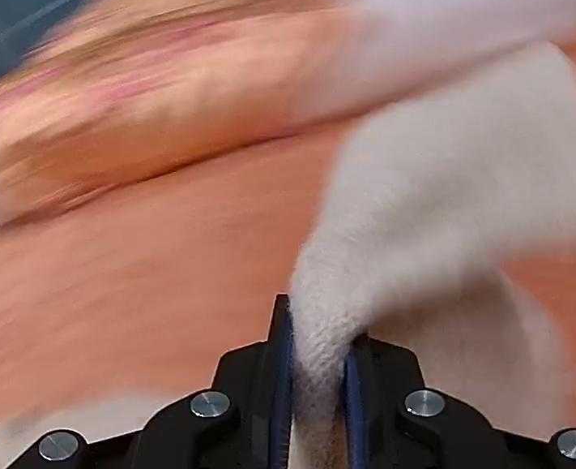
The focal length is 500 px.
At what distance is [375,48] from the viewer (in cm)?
61.6

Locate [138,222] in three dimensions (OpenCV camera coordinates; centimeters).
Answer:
(-20.8, -1.4, 67.5)

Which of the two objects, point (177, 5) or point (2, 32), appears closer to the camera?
point (177, 5)

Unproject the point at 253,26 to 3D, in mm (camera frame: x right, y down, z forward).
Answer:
(-50, -285, 646)

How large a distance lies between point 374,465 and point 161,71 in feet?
2.309

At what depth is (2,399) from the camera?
49.2cm

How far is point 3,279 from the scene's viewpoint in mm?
737

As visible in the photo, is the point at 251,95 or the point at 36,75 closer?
the point at 251,95

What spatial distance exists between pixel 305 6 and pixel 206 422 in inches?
25.27

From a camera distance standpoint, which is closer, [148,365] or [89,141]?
[148,365]

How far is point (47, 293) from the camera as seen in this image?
63.7 centimetres

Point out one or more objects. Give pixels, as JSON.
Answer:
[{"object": "sweater", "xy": [447, 170]}]

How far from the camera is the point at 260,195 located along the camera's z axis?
1.945 ft

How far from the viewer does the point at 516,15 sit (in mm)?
591

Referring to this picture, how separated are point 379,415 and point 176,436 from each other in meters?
0.034

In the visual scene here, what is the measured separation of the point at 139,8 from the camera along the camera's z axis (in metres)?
0.909

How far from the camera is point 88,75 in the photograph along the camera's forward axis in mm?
730

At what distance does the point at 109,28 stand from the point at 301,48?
43.0 centimetres
